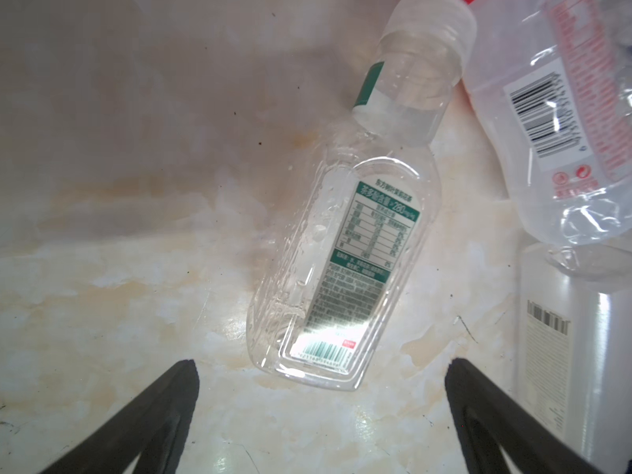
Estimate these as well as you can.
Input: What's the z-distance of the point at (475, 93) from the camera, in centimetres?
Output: Around 14.0 centimetres
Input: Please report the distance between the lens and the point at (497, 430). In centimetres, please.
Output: Around 7.1 centimetres
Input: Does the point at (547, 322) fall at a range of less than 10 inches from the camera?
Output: Yep
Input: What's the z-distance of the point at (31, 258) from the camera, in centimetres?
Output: Around 13.2 centimetres
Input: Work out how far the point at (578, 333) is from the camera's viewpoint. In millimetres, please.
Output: Around 171 millimetres
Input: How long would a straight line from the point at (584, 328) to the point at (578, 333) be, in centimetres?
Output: Around 0.5 centimetres
